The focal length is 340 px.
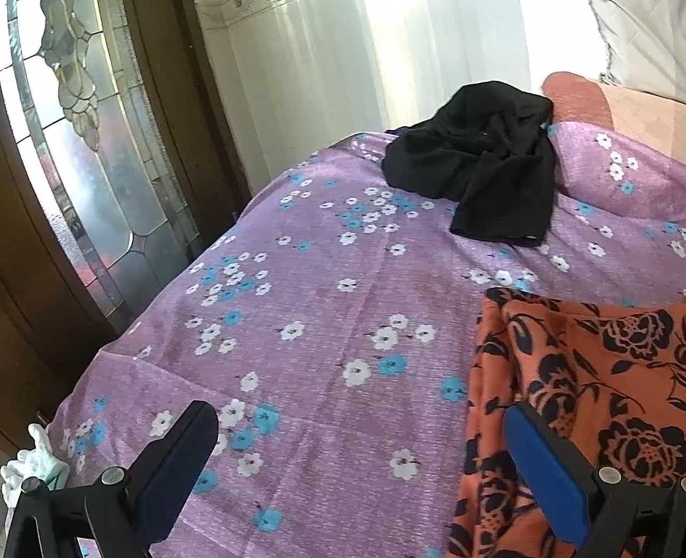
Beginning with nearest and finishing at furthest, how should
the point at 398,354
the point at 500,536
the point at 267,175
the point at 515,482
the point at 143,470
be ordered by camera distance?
the point at 143,470 < the point at 500,536 < the point at 515,482 < the point at 398,354 < the point at 267,175

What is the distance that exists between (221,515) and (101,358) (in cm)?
29.9

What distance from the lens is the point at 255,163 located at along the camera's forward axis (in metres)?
1.012

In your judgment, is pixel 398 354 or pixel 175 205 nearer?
pixel 398 354

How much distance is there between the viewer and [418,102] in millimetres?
742

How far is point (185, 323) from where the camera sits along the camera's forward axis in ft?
1.187

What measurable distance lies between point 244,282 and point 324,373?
193 mm

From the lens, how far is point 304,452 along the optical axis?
0.209 m

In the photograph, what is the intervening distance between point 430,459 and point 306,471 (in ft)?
0.269

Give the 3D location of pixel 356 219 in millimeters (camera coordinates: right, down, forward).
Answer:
(18, -83, 468)

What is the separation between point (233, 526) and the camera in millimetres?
165

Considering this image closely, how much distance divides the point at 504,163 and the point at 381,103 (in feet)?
1.672

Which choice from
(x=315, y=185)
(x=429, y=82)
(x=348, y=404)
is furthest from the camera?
(x=429, y=82)

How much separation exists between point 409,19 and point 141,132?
690mm

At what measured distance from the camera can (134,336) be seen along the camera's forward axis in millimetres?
365

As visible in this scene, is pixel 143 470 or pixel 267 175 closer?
pixel 143 470

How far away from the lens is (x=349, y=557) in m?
0.142

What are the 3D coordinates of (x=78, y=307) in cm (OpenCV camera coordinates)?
(-57.2, 4.6, 56.3)

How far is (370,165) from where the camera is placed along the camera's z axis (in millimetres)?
572

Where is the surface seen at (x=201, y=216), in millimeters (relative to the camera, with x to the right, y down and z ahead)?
(-397, -179, 880)

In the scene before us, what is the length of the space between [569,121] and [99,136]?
92.9cm

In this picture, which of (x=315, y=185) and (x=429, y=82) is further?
(x=429, y=82)

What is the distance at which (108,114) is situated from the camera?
0.574m
